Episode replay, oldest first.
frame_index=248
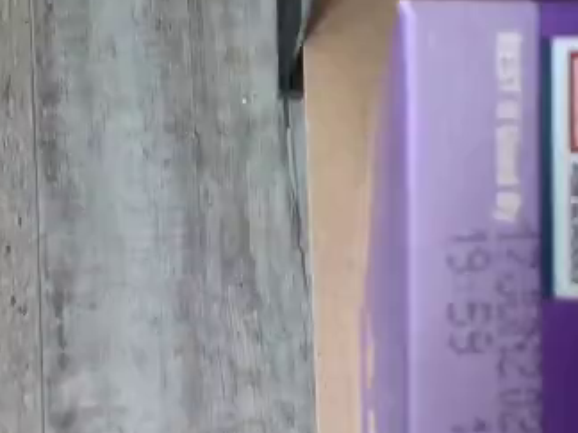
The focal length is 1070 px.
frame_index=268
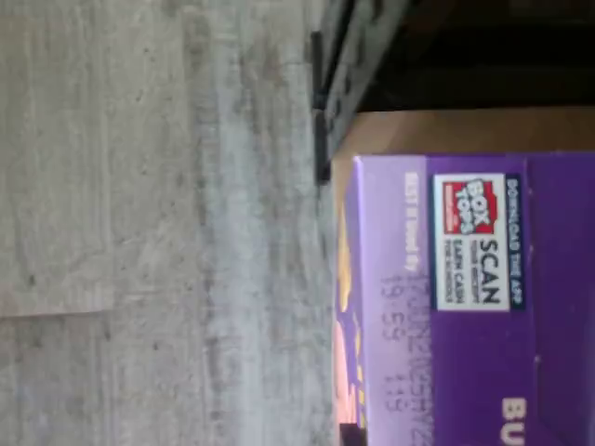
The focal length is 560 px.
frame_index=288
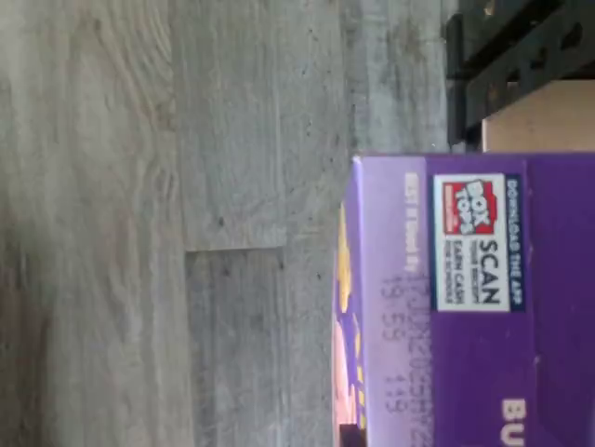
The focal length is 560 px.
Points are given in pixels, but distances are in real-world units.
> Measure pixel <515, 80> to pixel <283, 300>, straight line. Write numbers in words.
twenty-four centimetres
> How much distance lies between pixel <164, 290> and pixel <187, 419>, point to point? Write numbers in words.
eleven centimetres
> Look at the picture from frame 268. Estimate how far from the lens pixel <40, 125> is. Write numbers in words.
thirty-nine centimetres
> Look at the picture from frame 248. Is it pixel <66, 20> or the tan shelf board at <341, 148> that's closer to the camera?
the tan shelf board at <341, 148>
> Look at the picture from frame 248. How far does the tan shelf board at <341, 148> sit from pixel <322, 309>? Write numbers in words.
five centimetres
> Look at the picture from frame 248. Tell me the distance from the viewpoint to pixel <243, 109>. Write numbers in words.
thirty-eight centimetres
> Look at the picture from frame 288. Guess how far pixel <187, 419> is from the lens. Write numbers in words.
forty-seven centimetres
